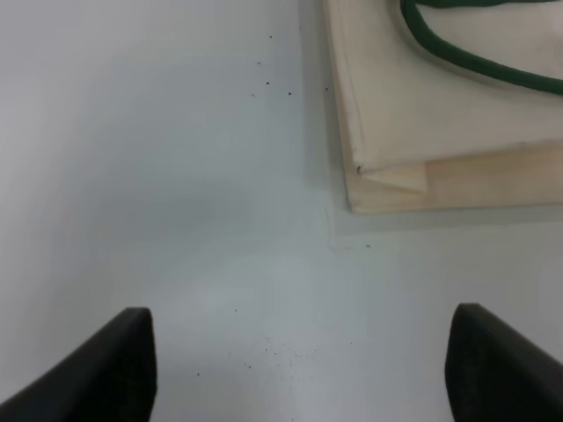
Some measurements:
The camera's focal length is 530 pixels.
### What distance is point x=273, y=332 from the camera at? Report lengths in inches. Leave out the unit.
13.4

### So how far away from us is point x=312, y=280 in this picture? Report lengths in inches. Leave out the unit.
14.0

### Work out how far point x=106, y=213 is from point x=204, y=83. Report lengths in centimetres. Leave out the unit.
13.1

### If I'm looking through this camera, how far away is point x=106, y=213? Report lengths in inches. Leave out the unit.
14.6

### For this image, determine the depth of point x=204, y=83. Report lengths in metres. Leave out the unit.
0.427

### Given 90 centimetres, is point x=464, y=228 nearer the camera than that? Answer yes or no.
Yes.

